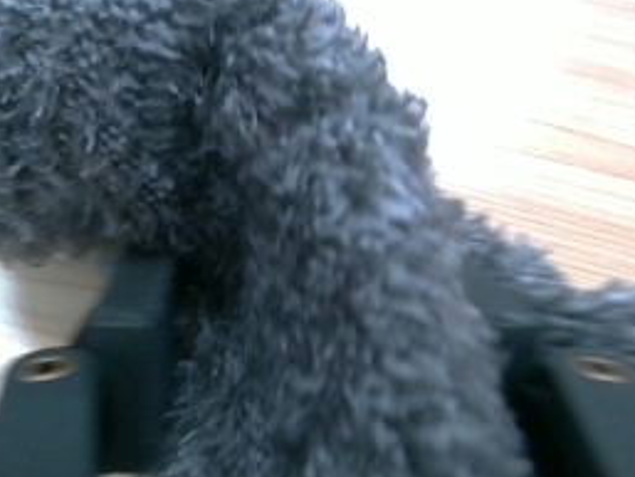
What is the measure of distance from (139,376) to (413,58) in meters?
0.135

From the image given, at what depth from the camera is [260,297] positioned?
0.204 feet

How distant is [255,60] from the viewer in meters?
0.062

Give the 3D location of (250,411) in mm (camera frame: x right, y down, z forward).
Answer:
(-8, 21, 64)

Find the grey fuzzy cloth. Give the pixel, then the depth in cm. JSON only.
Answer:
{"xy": [302, 270], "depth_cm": 5.7}

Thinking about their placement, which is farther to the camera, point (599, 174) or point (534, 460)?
point (599, 174)

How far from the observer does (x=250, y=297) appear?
6.5 cm

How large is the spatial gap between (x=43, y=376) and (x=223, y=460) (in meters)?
0.024

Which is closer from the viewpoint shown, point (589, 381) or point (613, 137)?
point (589, 381)

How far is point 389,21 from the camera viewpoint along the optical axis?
176 mm

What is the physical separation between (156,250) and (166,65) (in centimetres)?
2.8

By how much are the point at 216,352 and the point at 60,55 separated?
4.4 centimetres

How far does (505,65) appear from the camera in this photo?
17.2 cm

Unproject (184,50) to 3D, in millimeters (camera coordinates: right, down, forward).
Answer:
(-17, -23, 65)

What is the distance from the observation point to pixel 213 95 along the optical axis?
2.56 inches

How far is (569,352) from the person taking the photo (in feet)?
0.243

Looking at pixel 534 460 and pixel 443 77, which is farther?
pixel 443 77

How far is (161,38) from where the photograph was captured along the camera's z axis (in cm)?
6.5
